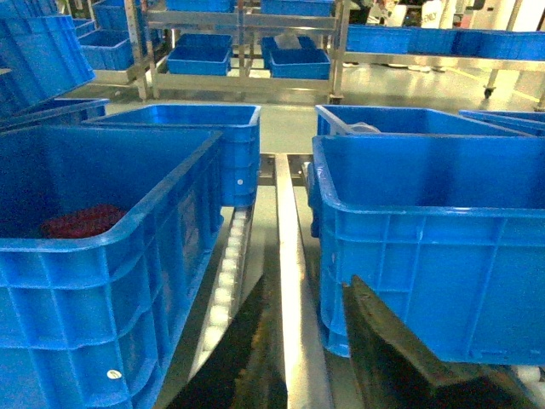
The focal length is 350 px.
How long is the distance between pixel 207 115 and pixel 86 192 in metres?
0.474

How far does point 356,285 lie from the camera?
0.097m

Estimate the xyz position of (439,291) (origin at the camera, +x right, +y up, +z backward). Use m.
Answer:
(0.142, -0.071, -0.307)

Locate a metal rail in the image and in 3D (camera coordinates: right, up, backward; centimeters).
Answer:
[285,247], at (0.8, -5.5, -54.1)

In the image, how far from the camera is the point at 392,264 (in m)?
0.297

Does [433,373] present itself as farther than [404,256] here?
No

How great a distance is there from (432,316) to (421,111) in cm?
84.9

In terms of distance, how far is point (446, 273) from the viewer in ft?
0.978

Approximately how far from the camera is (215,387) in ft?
0.220

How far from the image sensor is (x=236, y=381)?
70mm

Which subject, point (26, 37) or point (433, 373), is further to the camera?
point (26, 37)

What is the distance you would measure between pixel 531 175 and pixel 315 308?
1.489 feet

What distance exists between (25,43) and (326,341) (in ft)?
2.827

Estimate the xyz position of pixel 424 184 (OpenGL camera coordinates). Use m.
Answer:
(0.252, 0.050, -0.603)

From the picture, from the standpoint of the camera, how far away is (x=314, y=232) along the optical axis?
22.69 inches

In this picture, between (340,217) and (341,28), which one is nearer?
(340,217)

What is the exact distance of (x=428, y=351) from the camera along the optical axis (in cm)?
7.2

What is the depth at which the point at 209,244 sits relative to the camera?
52.4 cm
